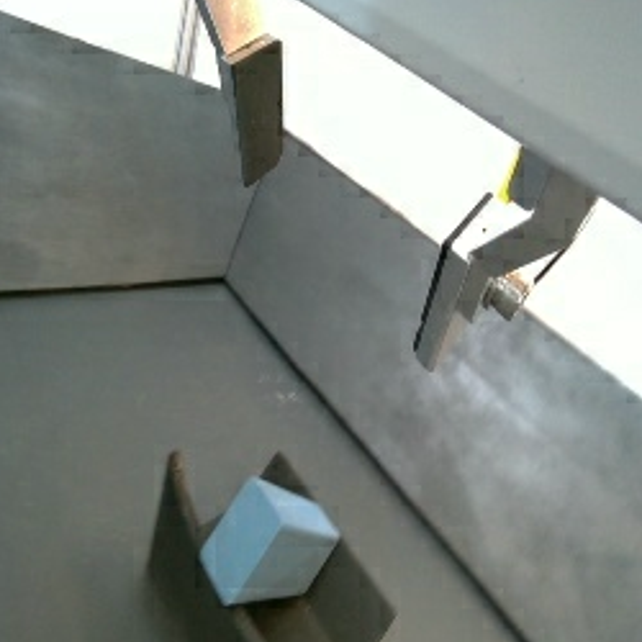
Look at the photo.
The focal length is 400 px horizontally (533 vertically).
So how far is the spot at column 191, row 260 from the spot at column 139, row 386, in mm? Answer in JSON. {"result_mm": 182}
Say the depth of the spot at column 478, row 150. Use mm. Answer in JSON. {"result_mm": 568}
Please report the distance between the lens and the spot at column 191, row 260. Use mm. Answer in JSON. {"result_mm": 508}
What is the Euclidean distance between the spot at column 183, row 509 and the spot at column 579, row 373, in mm? Answer in JSON. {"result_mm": 377}
whether the spot at column 139, row 386 is farther from the viewer than the spot at column 186, row 181
Answer in JSON. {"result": false}
Calculate the distance from the spot at column 478, row 150 to the spot at column 186, row 181. Use mm. Answer in JSON. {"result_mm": 401}
